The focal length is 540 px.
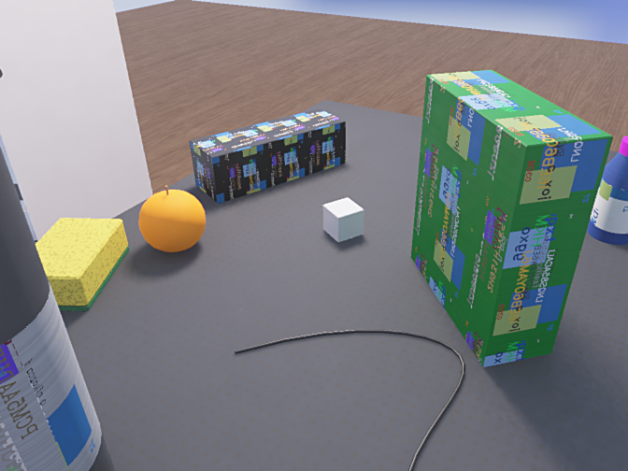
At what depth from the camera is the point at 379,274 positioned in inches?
21.79

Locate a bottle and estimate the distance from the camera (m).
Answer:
(622, 192), 0.557 m

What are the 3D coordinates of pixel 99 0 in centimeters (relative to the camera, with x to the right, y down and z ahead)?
(-55.9, -61.5, 143.7)

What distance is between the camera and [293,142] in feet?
2.342

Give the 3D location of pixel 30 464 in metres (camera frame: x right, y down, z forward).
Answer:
(-0.149, 0.120, 0.290)

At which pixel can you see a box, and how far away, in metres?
[503, 209], 0.375 metres

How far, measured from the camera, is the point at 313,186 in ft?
2.375

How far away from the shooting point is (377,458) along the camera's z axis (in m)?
0.373

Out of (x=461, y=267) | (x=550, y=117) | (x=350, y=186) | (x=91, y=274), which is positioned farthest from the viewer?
(x=350, y=186)

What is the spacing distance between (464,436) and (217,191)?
16.62 inches

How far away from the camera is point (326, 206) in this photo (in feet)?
1.998

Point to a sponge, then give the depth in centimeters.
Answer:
[81,259], 51.9 centimeters

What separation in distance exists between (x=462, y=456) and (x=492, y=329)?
0.326 feet

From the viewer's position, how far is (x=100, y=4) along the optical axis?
1.442 meters

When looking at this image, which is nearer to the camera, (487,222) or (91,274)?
(487,222)

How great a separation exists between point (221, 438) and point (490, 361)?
21.9cm

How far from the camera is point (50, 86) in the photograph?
1.438 meters

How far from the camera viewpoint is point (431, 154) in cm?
48.5

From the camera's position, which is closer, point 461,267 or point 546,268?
point 546,268

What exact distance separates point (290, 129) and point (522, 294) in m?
0.417
